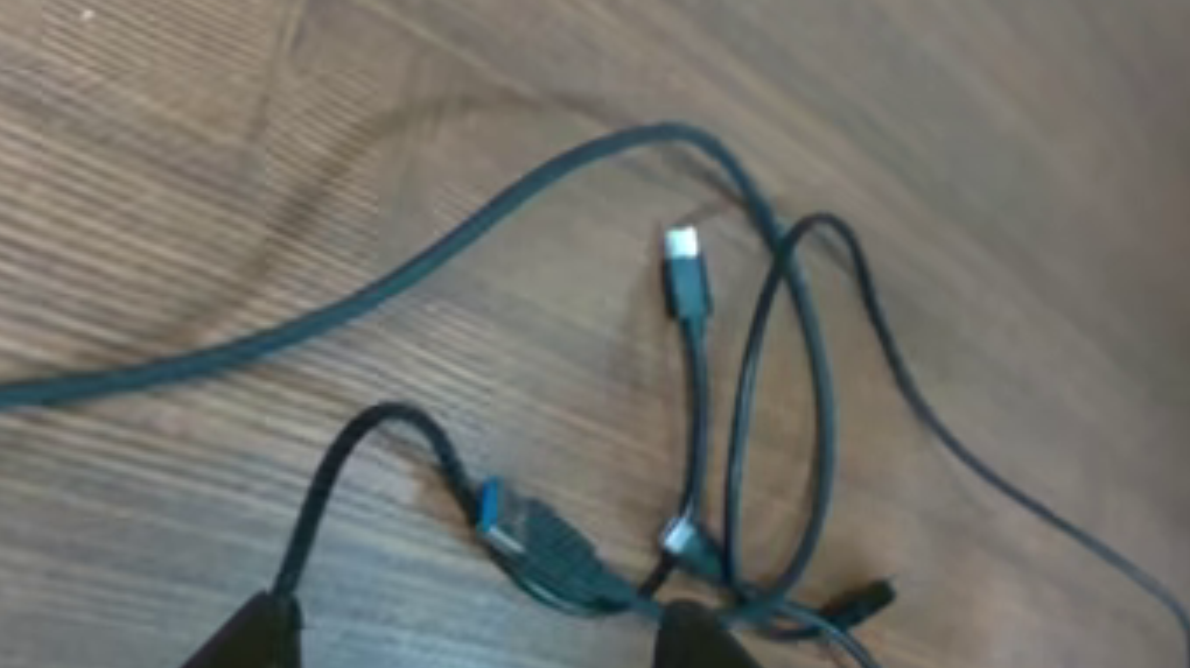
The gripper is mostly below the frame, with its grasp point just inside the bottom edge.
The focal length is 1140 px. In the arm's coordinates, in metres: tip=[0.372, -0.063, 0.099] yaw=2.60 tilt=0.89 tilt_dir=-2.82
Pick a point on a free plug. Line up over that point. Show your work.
Free plug: pixel (677, 253)
Going straight down, the gripper lands at: (35, 552)
Offset right in the picture ~ 0.154 m
Offset up in the picture ~ 0.068 m
Picture right, in the arm's axes = (cos(yaw), sin(yaw)) = (cos(2.60), sin(2.60)) = (-0.857, 0.516)
Picture up, in the arm's axes = (-sin(yaw), cos(yaw)) = (-0.516, -0.857)
Move = offset right * picture right + offset up * picture up = 0.154 * (-0.857, 0.516) + 0.068 * (-0.516, -0.857) = (-0.167, 0.021) m
Goal = tip + move = (0.372, -0.063) + (-0.167, 0.021) = (0.205, -0.042) m
Distance to move = sqrt((-0.167)**2 + 0.021**2) = 0.168 m
Lined up already (within 0.02 m)? 0.168 >= 0.02, so no
